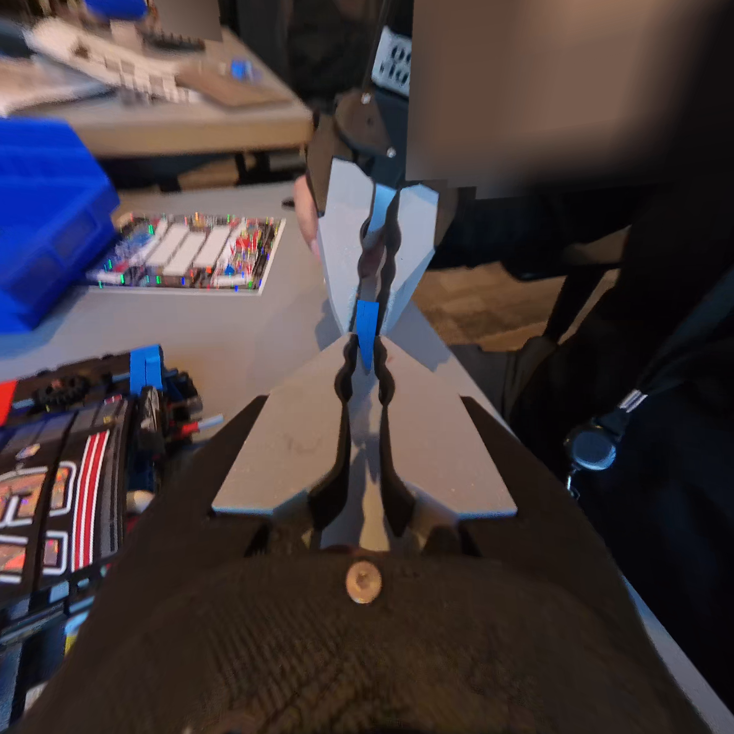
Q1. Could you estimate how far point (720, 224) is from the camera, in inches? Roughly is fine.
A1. Around 7 inches.

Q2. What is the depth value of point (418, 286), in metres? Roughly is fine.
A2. 1.50 metres.

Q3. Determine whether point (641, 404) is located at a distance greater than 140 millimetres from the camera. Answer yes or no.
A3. yes

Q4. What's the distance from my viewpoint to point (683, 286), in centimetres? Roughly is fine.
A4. 20 centimetres, roughly.

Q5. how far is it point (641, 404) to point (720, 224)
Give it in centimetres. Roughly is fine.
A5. My estimate is 11 centimetres.

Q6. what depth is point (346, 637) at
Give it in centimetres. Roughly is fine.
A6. Roughly 4 centimetres from the viewpoint.

